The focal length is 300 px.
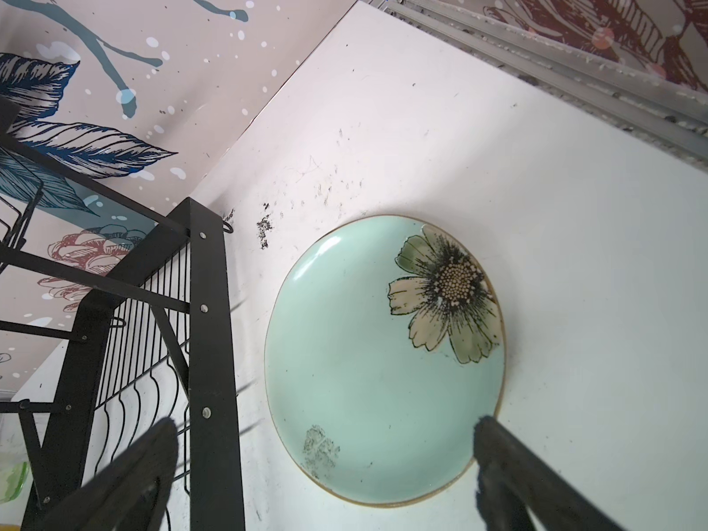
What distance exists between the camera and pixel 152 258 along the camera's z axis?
41.6 cm

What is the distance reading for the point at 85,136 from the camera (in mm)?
433

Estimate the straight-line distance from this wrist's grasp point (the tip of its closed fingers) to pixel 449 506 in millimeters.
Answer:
146

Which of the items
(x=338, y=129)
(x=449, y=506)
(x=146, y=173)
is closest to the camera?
(x=449, y=506)

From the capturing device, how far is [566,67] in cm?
29.5

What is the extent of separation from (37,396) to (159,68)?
2.220 ft

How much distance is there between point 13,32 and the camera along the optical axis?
332mm

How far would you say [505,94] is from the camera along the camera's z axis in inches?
10.49

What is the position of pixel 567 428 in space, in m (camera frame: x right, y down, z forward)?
(0.117, 0.084, 0.177)

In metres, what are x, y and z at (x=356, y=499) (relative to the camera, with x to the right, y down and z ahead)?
(0.001, 0.140, 0.193)

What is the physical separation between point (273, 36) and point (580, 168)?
18.21 inches

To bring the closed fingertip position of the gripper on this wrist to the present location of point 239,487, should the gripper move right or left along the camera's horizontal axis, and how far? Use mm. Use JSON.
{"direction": "left", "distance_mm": 83}

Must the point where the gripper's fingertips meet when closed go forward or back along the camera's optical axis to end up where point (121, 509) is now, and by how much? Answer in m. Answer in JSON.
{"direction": "back", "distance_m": 0.029}

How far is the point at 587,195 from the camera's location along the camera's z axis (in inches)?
8.28

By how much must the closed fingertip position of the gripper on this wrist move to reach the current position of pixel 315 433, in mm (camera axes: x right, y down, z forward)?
(-21, 74, 138)

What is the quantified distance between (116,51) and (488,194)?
519mm

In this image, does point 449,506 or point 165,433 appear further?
point 449,506

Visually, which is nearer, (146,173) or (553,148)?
(553,148)

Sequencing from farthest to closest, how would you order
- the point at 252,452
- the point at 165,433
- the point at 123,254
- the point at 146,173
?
the point at 123,254 > the point at 146,173 > the point at 252,452 > the point at 165,433

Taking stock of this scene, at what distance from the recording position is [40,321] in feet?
1.96

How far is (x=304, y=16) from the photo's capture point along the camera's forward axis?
1.504ft

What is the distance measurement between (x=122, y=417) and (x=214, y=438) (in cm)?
21.8

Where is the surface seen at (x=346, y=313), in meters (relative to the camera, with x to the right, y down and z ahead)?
(-0.008, 0.039, 0.260)

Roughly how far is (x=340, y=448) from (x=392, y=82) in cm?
34.8

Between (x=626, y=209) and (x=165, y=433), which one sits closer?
(x=165, y=433)

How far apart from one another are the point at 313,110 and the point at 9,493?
0.78 metres

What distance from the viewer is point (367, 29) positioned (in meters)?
0.41
